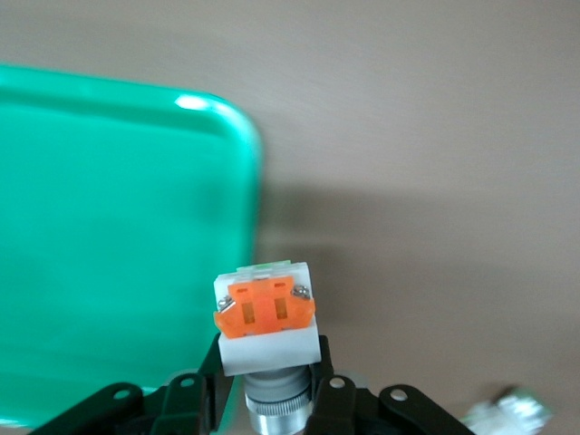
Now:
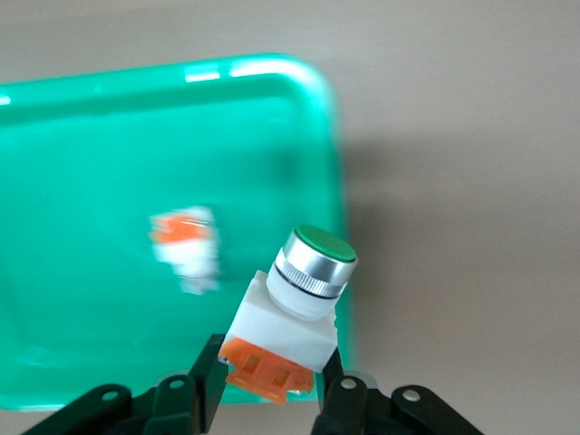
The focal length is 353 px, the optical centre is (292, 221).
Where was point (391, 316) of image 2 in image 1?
hidden
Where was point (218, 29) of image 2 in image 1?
[173, 61]
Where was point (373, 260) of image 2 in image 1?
hidden
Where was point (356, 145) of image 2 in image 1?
[281, 197]
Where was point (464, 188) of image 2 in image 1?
[375, 260]
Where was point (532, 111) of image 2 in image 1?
[446, 203]
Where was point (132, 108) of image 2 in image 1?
[73, 112]
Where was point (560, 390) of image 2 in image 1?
out of view
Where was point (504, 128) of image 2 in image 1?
[419, 212]
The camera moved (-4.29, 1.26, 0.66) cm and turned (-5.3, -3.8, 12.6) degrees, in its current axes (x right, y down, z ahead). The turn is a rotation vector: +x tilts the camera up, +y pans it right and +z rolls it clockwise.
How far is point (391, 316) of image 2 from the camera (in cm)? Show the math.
In image 1: hidden, so can't triangulate
Depth: about 29.0 cm
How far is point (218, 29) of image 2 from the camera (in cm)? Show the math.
In image 1: (173, 61)
Lens distortion: small
With the camera's turn undone = (173, 61) rotated by (5.3, 3.8, -12.6) degrees = (158, 53)
Shift in x = 158 - 218 = -60 px
Pixels from centre = 158 - 292 = -134 px
Depth = (focal length * move right - pixels from centre * move ahead) / shift = (353 * (-4.29) - (-134) * 0.66) / (-60) = (-1514.37 - (-88.44)) / (-60) = -1425.93 / (-60) = 23.8 cm
